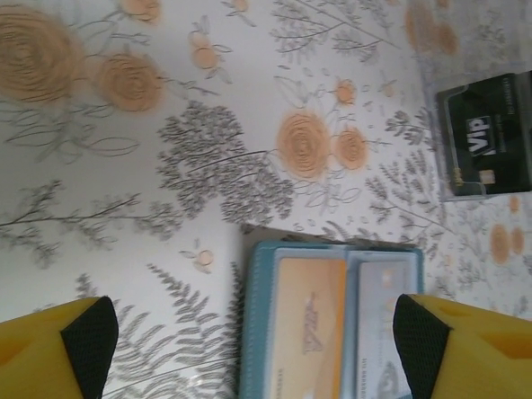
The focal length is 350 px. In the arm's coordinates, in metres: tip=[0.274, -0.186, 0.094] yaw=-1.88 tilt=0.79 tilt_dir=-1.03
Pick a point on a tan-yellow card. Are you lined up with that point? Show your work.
Tan-yellow card: at (309, 323)
Spot straight below the gripper: (156, 277)
Error right in the picture: about 0.082 m
Error up in the picture: about -0.031 m
Picture right, in the arm's axes = (cos(yaw), sin(yaw)) = (cos(-1.88), sin(-1.88)) = (-0.304, -0.953)
Picture up, in the arm's axes = (-sin(yaw), cos(yaw)) = (0.953, -0.304)
Move = error right * picture right + error up * picture up = 0.082 * (-0.304, -0.953) + (-0.031) * (0.953, -0.304) = (-0.054, -0.069) m
Goal = tip + move = (0.274, -0.186) + (-0.054, -0.069) = (0.220, -0.255) m
Distance to move = sqrt((-0.054)^2 + (-0.069)^2) = 0.088 m
Lined up (within 0.02 m)? 0.088 >= 0.02, so no
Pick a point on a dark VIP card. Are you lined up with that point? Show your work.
Dark VIP card: at (487, 138)
Spot straight below the gripper: (156, 277)
Error right in the picture: about 0.248 m
Error up in the picture: about 0.087 m
Picture right, in the arm's axes = (cos(yaw), sin(yaw)) = (cos(-1.88), sin(-1.88)) = (-0.304, -0.953)
Picture up, in the arm's axes = (-sin(yaw), cos(yaw)) = (0.953, -0.304)
Move = error right * picture right + error up * picture up = 0.248 * (-0.304, -0.953) + 0.087 * (0.953, -0.304) = (0.008, -0.263) m
Goal = tip + move = (0.274, -0.186) + (0.008, -0.263) = (0.282, -0.449) m
Distance to move = sqrt(0.008^2 + (-0.263)^2) = 0.263 m
Lined up (within 0.02 m)? 0.263 >= 0.02, so no
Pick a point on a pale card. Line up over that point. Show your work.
Pale card: at (377, 327)
Spot straight below the gripper: (156, 277)
Error right in the picture: about 0.140 m
Error up in the picture: about -0.043 m
Picture right, in the arm's axes = (cos(yaw), sin(yaw)) = (cos(-1.88), sin(-1.88)) = (-0.304, -0.953)
Picture up, in the arm's axes = (-sin(yaw), cos(yaw)) = (0.953, -0.304)
Move = error right * picture right + error up * picture up = 0.140 * (-0.304, -0.953) + (-0.043) * (0.953, -0.304) = (-0.084, -0.120) m
Goal = tip + move = (0.274, -0.186) + (-0.084, -0.120) = (0.190, -0.306) m
Distance to move = sqrt((-0.084)^2 + (-0.120)^2) = 0.146 m
Lined up to begin with (within 0.02 m)? 0.146 >= 0.02, so no
